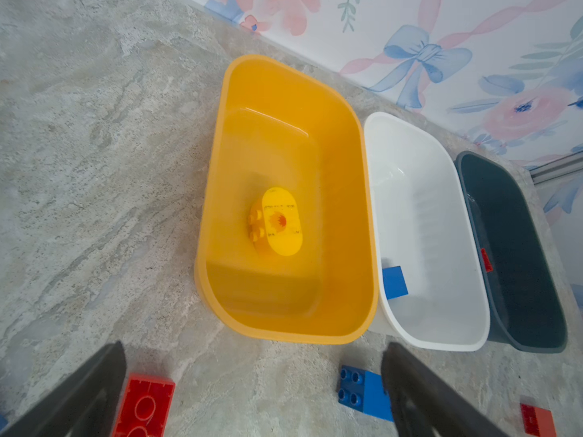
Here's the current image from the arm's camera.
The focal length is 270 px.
**Question:** If the picture were rotated 90 degrees to the left, would the blue lego located at (364, 396) sit below or above the red lego located at (143, 416)?
**Answer:** Above.

**Question:** Drawing a vertical line through the red lego located at (143, 416), how many of the blue lego located at (364, 396) and the red lego located at (143, 416) lie strictly to its right in the picture: none or one?
**Answer:** One.

